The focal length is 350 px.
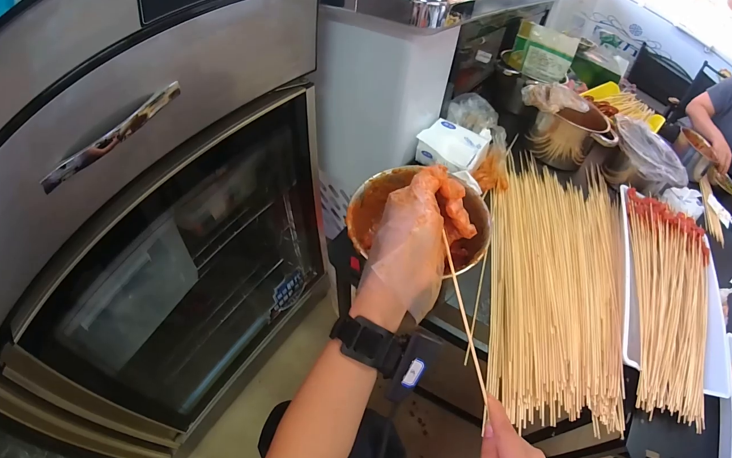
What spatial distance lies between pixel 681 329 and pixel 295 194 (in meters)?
0.697

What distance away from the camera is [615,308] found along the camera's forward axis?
1.303 feet

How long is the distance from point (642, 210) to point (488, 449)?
52.1cm

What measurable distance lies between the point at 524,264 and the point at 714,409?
1.420 feet

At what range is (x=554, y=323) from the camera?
1.313 ft

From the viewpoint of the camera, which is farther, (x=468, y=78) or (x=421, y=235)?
(x=468, y=78)

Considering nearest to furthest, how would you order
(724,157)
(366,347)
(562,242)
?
1. (366,347)
2. (562,242)
3. (724,157)

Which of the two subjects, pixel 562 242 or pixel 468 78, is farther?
pixel 468 78

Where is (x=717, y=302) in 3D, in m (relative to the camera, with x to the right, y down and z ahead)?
(0.600, 0.122, 0.361)

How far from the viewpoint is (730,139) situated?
2.140 ft

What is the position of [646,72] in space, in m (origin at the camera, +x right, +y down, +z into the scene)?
(1.686, -1.046, 1.494)

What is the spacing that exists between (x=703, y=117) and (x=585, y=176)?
0.639m

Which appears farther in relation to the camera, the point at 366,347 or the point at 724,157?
the point at 724,157

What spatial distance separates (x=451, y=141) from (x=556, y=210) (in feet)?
0.709

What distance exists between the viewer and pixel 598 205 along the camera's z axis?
21.55 inches

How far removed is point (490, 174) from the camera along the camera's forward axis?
56.4 cm

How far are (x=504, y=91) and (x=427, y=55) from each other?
38.5 cm

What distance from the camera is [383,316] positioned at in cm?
29.0

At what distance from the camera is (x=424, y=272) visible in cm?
29.5

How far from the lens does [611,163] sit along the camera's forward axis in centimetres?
61.0

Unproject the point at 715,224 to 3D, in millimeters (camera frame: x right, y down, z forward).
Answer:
(879, -29, 552)

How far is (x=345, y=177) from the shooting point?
26.84 inches

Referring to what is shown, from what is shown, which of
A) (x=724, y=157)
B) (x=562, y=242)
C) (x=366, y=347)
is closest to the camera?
(x=366, y=347)
